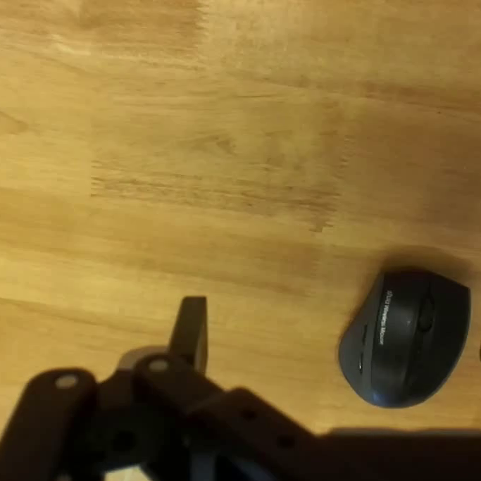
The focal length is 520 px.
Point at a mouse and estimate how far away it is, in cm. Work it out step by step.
Pixel: (398, 345)
Edges: (358, 308), (454, 367)
Size in the image = √((454 - 358)² + (367 - 308)²) = 113 px
Real size ≈ 6.6 cm
Depth = focal length · real size / size in the image = 520 · 6.6 / 113 = 30.4 cm
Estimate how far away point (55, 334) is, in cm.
33.9
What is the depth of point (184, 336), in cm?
13.0
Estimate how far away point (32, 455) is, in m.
0.086
